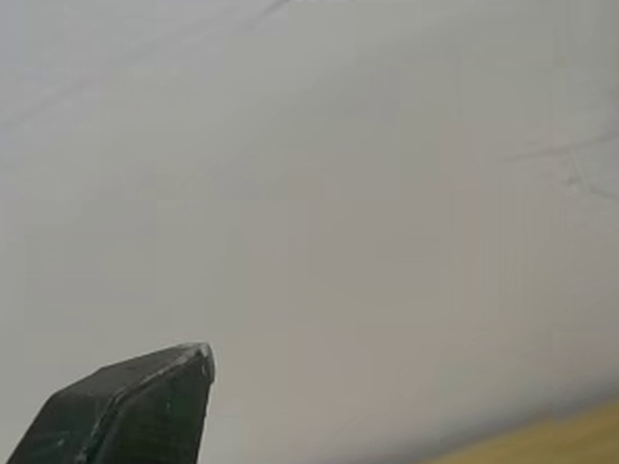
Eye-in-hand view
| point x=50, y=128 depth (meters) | 0.226 |
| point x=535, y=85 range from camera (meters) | 0.247 |
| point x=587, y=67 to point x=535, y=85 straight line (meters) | 0.018 |
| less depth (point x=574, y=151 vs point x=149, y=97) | point x=149, y=97 |
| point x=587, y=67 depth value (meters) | 0.247 |
